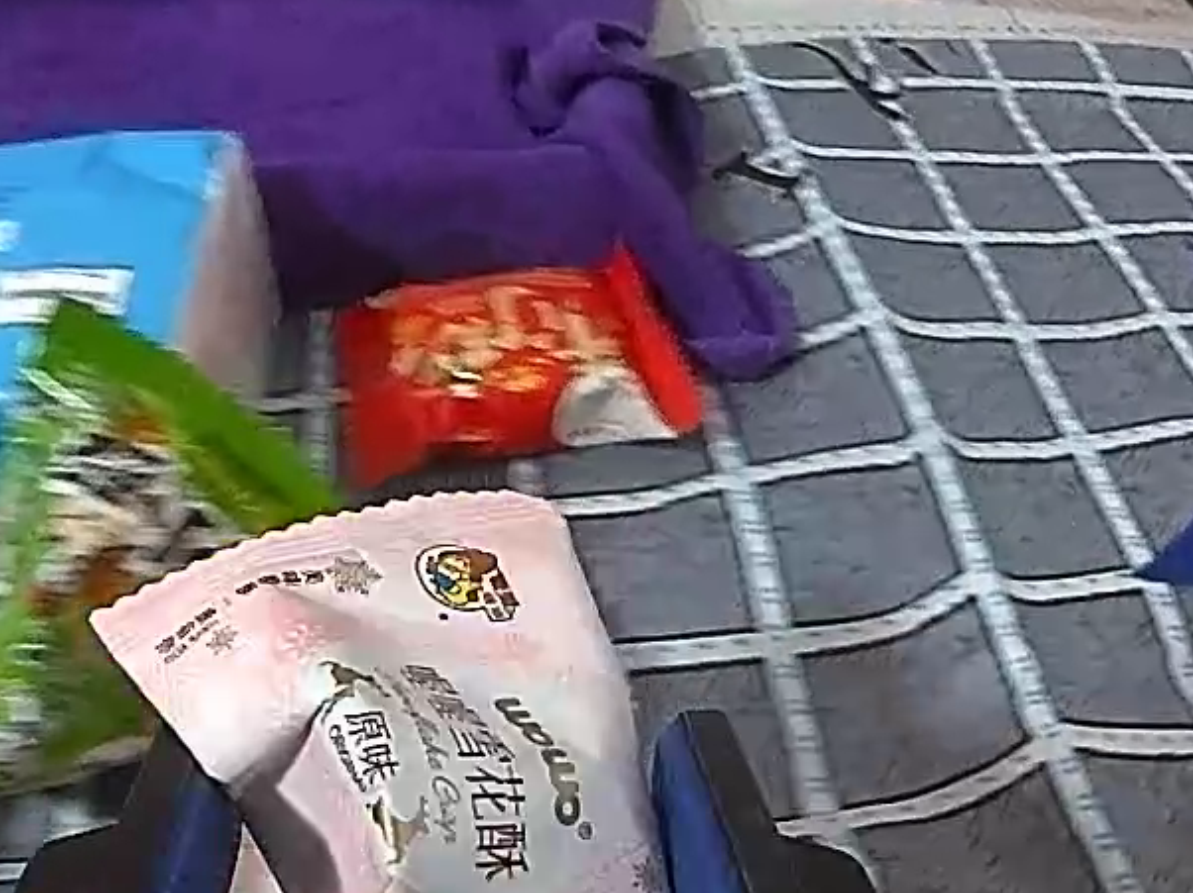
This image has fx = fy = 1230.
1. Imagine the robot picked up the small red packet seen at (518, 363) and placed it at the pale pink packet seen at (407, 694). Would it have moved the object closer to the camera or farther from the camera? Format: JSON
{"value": "closer"}
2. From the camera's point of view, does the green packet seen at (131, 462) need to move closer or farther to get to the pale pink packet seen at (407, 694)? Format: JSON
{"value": "closer"}
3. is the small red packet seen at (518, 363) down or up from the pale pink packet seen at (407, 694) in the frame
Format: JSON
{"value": "up"}
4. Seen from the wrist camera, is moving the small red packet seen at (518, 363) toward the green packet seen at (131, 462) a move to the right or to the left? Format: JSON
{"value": "left"}
